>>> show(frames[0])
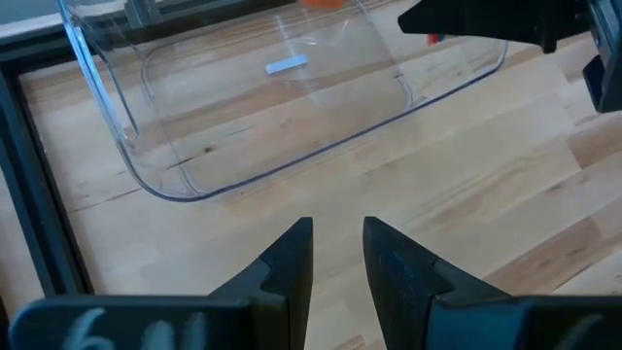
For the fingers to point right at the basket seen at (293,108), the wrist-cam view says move up.
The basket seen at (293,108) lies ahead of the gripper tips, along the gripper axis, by 20 centimeters.
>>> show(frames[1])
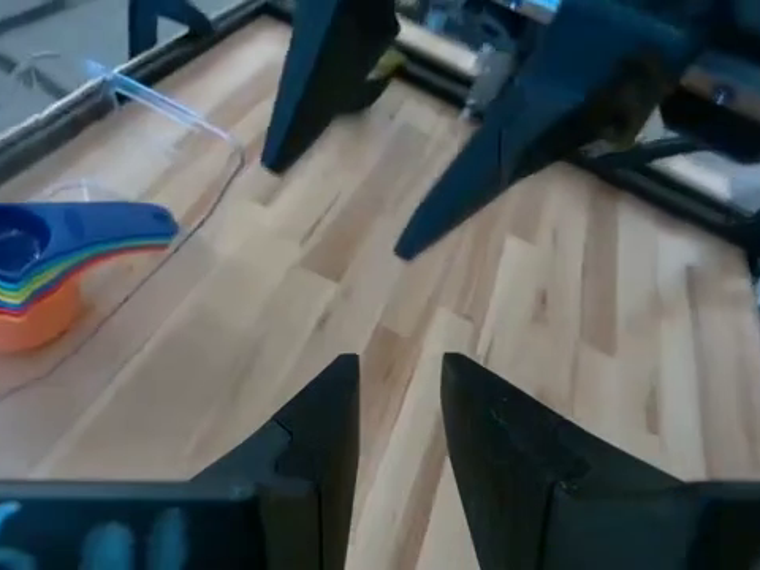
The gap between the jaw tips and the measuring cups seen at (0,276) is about 28 centimeters.
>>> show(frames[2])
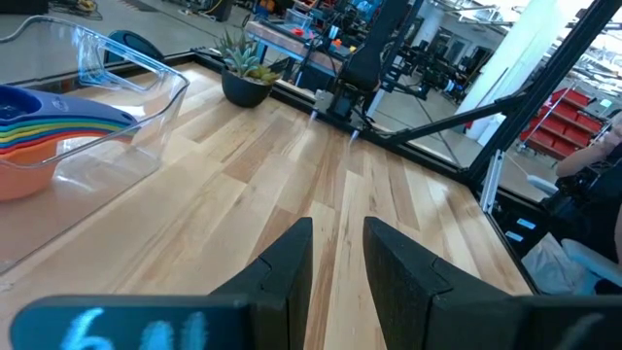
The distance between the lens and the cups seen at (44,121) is 25 centimeters.
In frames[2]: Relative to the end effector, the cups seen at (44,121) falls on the left.
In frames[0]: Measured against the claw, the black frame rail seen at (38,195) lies left.
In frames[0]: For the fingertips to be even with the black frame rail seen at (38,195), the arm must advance 11 centimeters.
